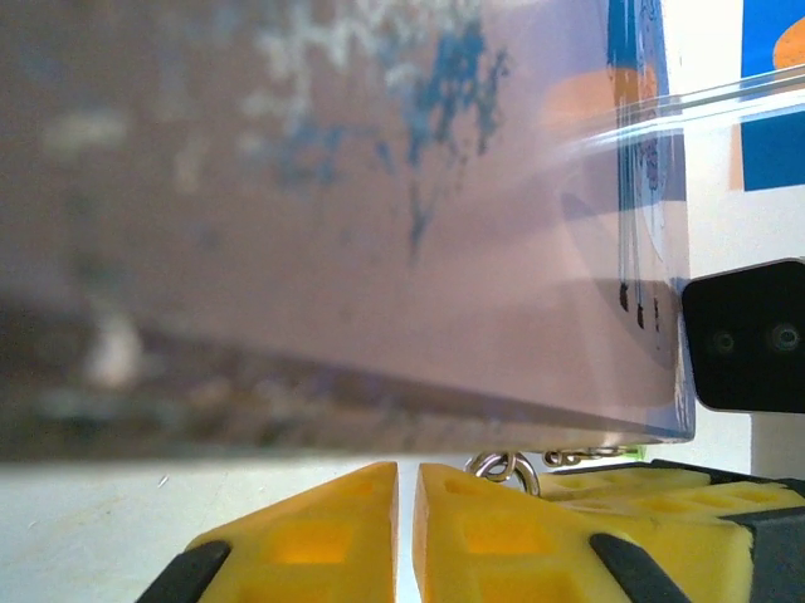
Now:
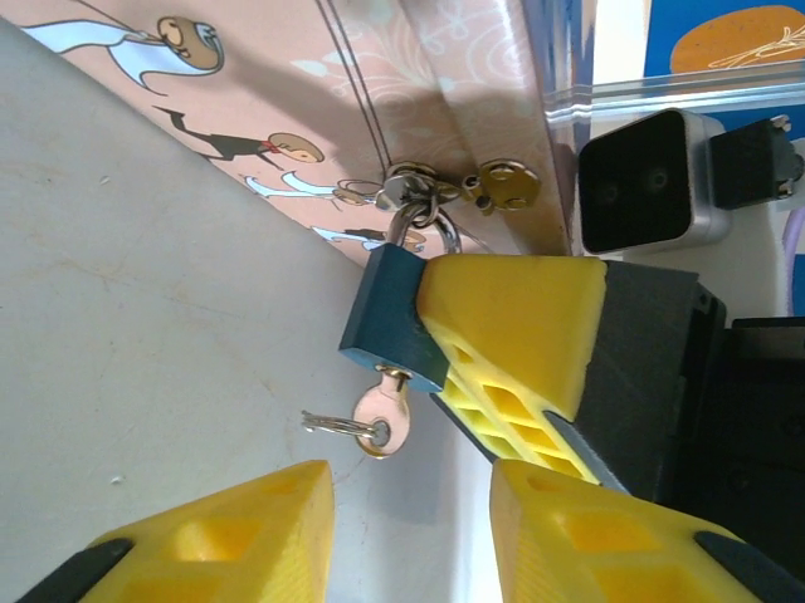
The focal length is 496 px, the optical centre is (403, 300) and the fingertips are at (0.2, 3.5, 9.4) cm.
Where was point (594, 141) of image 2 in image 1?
[698, 281]
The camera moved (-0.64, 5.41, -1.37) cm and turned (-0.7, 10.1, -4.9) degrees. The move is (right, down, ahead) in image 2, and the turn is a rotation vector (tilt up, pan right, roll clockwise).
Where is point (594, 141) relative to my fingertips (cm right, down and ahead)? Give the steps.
In image 1: (698, 281)
Lens distortion: small
Corrected for the turn = (698, 281) rotated by (0.7, -10.1, 4.9) degrees = (591, 296)
Shift in y = 296 - 141 = 155 px
Pixels from centre = 296 - 300 = -4 px
Depth = (focal length * move down - pixels from centre * move ahead) / shift = (496 * 5.41 - (-4) * (-1.37)) / 155 = (2683.36 - 5.48) / 155 = 2677.88 / 155 = 17.3 cm
Right of the camera = (x - centre x) * depth / focal length = (594 - 403) * 17.3 / 496 = 6.7 cm
Down from the camera = (y - centre y) * depth / focal length = (141 - 300) * 17.3 / 496 = -5.5 cm
From the fingertips = (right, down, depth) - fingertips = (6.7, -5.5, 17.3) - (0.2, 3.5, 9.4) = (6.5, -9.0, 7.9) cm
Between the fingers? no
